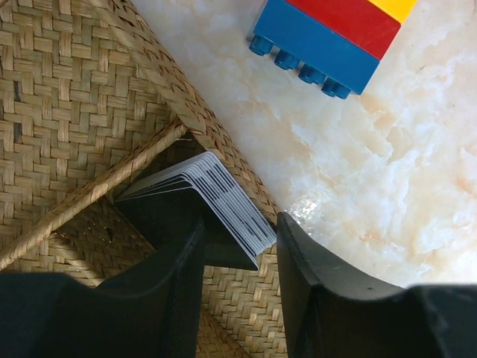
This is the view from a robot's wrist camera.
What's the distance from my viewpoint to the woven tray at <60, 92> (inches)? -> 7.0 in
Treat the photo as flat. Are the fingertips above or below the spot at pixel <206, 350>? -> above
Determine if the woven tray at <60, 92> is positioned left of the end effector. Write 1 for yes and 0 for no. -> 1
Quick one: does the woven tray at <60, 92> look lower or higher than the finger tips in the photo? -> higher
